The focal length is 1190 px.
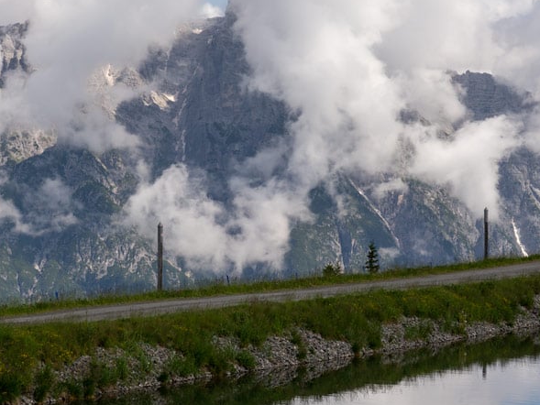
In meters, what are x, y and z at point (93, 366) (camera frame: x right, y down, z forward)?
(-6.29, 5.89, 42.83)

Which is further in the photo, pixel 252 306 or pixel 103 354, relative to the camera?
pixel 252 306

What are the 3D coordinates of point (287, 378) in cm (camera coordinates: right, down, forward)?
(71, 712, 4807)

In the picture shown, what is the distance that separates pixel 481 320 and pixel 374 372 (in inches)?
629

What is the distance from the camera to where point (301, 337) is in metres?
52.8

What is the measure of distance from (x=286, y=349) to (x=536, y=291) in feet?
85.7

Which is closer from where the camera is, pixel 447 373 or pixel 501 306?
pixel 447 373

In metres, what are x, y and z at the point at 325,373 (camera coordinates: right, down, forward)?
(2.34, 7.14, 49.72)

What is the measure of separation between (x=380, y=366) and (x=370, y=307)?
24.5ft

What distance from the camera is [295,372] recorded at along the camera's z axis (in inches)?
1955

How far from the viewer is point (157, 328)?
155 feet

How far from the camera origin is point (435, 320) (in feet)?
203

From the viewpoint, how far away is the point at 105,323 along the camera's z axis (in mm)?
46046

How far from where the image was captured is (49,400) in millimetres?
40805

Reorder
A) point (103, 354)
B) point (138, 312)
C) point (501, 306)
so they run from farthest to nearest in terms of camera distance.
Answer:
point (501, 306)
point (138, 312)
point (103, 354)

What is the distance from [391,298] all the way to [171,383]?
1971 centimetres

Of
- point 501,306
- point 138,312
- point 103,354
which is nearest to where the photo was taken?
point 103,354

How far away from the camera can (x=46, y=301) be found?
57.8m

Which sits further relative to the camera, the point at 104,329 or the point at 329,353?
the point at 329,353

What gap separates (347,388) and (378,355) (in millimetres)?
9767

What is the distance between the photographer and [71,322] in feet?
154

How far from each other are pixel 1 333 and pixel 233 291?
945 inches

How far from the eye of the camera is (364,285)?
70.4m
